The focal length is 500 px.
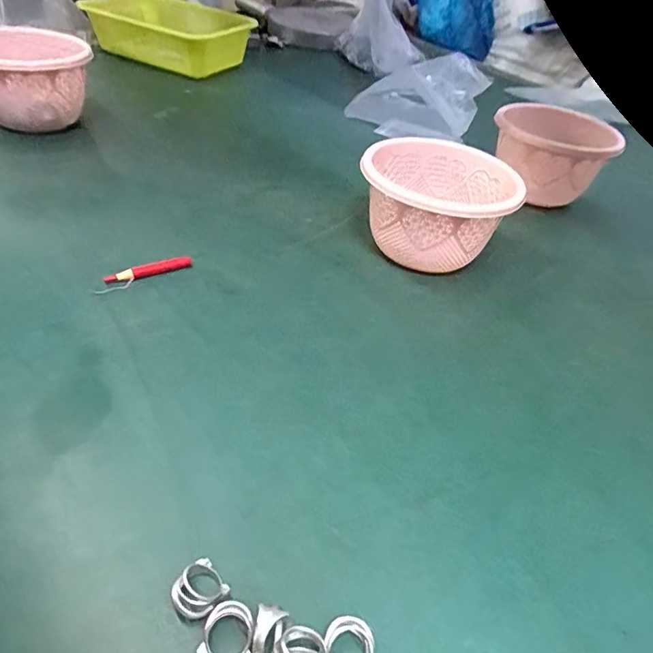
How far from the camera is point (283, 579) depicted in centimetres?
25.2

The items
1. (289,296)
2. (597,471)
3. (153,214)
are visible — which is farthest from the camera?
(153,214)

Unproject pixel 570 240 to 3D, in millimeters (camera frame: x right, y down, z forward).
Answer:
(275, -97, 560)

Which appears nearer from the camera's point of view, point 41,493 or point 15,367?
point 41,493

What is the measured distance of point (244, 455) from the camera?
12.17 inches

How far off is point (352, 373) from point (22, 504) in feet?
0.723

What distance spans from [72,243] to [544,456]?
0.429 m

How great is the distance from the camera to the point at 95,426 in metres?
0.311

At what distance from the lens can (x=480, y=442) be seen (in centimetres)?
33.9

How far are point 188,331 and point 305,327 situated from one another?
92mm

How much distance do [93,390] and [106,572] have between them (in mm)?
126

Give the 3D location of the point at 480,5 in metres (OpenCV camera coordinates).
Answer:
(0.506, -1.059, 1.638)

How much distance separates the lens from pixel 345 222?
0.550 metres

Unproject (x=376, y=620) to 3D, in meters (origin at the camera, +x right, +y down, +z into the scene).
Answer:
(0.025, 0.145, 0.245)

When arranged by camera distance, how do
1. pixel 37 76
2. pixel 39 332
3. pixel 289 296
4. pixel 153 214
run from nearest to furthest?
pixel 39 332 → pixel 289 296 → pixel 153 214 → pixel 37 76

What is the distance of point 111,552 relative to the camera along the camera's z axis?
255mm

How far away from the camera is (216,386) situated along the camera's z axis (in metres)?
0.349

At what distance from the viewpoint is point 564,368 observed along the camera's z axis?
40.6 cm

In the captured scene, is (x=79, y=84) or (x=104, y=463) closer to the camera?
(x=104, y=463)

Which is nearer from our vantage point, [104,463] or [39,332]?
[104,463]

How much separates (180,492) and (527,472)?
22.0 cm

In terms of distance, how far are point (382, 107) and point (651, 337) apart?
568 millimetres

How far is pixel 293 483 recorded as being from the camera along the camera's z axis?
0.978 feet
